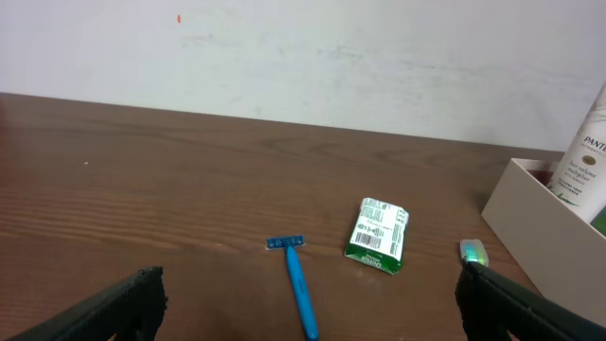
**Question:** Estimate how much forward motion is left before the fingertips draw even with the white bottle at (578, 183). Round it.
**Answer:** About 20 centimetres.

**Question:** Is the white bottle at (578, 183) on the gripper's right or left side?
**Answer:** Right.

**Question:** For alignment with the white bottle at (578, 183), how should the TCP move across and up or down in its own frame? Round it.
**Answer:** Right: 27 centimetres, down: 7 centimetres.

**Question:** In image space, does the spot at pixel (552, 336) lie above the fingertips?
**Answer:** No.

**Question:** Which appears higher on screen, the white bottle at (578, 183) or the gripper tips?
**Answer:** The white bottle at (578, 183).

